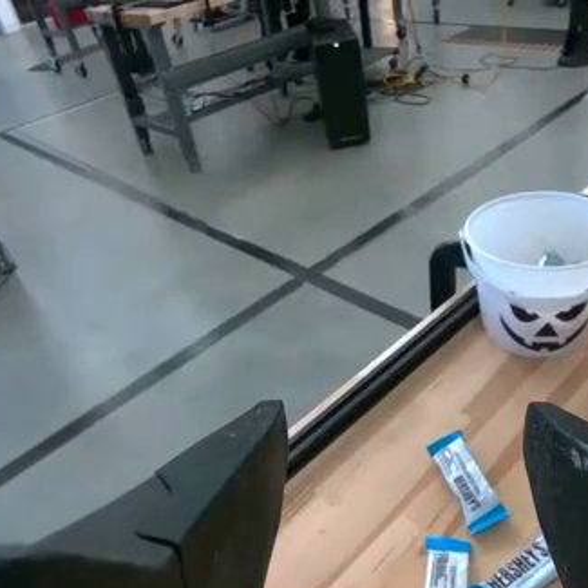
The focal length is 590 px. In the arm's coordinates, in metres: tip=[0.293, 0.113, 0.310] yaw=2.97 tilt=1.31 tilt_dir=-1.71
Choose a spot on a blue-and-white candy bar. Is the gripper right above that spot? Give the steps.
Blue-and-white candy bar: pixel (516, 583)
Spot straight below the gripper: below the image
Error right in the image ≈ 0.060 m
Error up in the image ≈ 0.150 m
Image right, in the arm's axes = (cos(yaw), sin(yaw)) = (cos(2.97), sin(2.97)) = (-0.985, 0.171)
Image up, in the arm's axes = (-sin(yaw), cos(yaw)) = (-0.171, -0.985)
Move = error right × image right + error up × image up = 0.060 × (-0.985, 0.171) + 0.150 × (-0.171, -0.985) = (-0.085, -0.137) m
Goal = tip + move = (0.293, 0.113) + (-0.085, -0.137) = (0.208, -0.024) m
Length of the move = √((-0.085)² + (-0.137)²) = 0.161 m
Lined up (within 0.02 m)? 0.161 ≥ 0.02, so no
